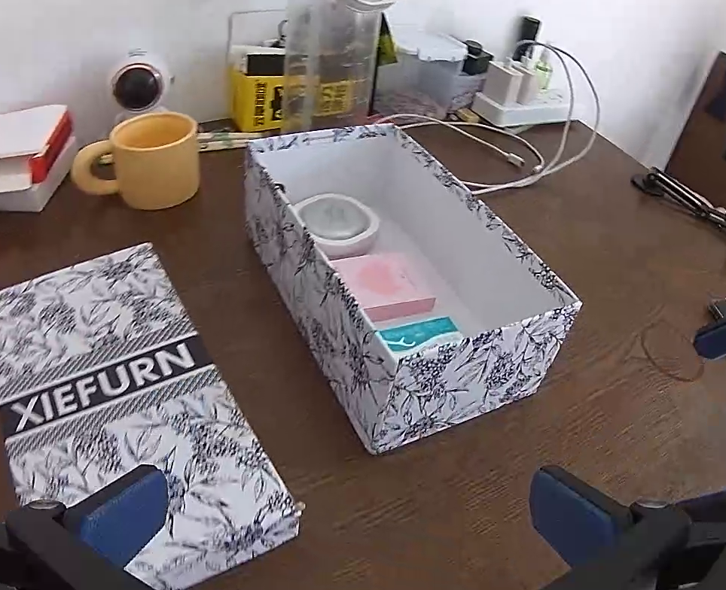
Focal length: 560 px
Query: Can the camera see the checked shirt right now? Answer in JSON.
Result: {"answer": false}
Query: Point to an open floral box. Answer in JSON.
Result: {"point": [484, 363]}
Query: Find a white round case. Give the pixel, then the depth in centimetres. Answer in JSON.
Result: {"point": [337, 221], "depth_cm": 52.0}
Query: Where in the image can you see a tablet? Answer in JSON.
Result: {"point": null}
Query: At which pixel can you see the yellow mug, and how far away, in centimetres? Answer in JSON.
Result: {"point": [153, 159], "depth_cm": 51.5}
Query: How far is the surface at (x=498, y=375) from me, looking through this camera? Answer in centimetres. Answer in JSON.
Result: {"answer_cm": 37.6}
